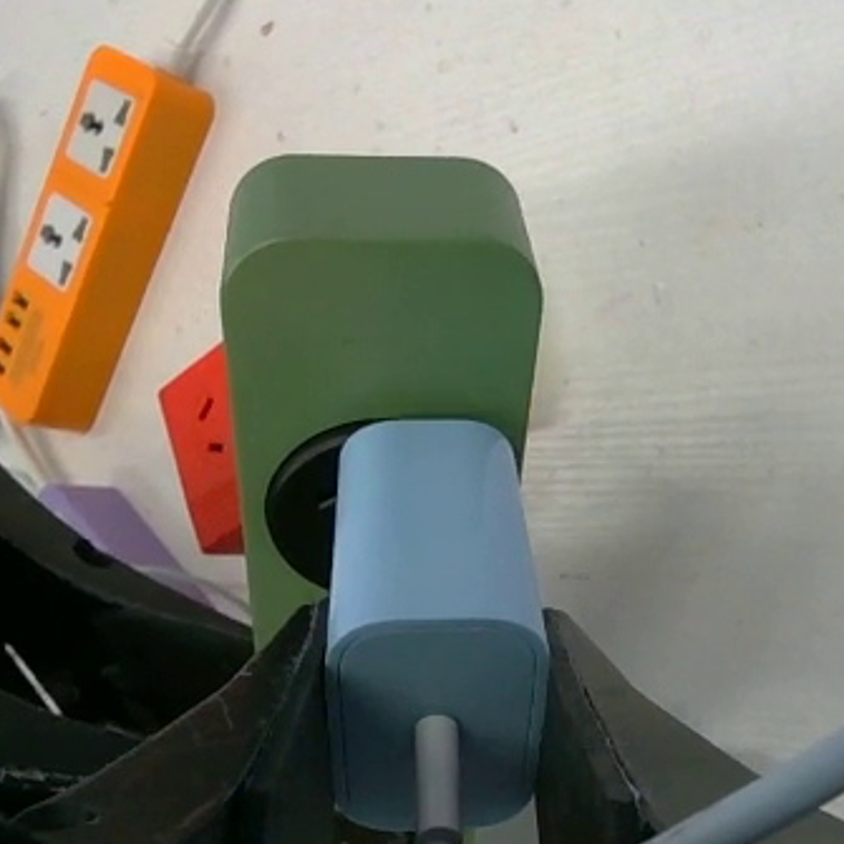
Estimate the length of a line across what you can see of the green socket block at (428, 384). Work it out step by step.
Actual size ≈ 4.4 cm
Opposite edges: (236, 404), (532, 374)
Apparent size = sqrt((532 - 236)^2 + (404 - 374)^2) = 298 px
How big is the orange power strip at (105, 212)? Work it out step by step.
Actual size ≈ 15.3 cm
Opposite edges: (26, 423), (158, 71)
Apparent size = sqrt((158 - 26)^2 + (423 - 71)^2) = 376 px
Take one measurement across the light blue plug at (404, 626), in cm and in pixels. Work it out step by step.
Actual size ≈ 2.6 cm
Opposite edges: (328, 626), (542, 626)
Apparent size = 542 - 328 = 214 px
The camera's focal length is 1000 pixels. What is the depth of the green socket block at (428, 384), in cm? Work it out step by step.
Distance from the camera = focal length * actual size / apparent size = 1000 * 4.4 / 298 = 14.8 cm
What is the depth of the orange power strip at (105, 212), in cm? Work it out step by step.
Distance from the camera = focal length * actual size / apparent size = 1000 * 15.3 / 376 = 40.7 cm
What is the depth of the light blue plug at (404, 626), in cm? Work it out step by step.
Distance from the camera = focal length * actual size / apparent size = 1000 * 2.6 / 214 = 12.1 cm
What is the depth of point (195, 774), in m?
0.082
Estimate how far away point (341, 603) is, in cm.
12.3
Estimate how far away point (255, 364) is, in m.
0.142
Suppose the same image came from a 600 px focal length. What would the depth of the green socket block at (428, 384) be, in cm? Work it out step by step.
Distance from the camera = focal length * actual size / apparent size = 600 * 4.4 / 298 = 8.9 cm
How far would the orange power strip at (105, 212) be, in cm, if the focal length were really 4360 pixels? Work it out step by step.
Distance from the camera = focal length * actual size / apparent size = 4360 * 15.3 / 376 = 177.4 cm
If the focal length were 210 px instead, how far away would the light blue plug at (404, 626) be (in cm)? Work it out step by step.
Distance from the camera = focal length * actual size / apparent size = 210 * 2.6 / 214 = 2.6 cm
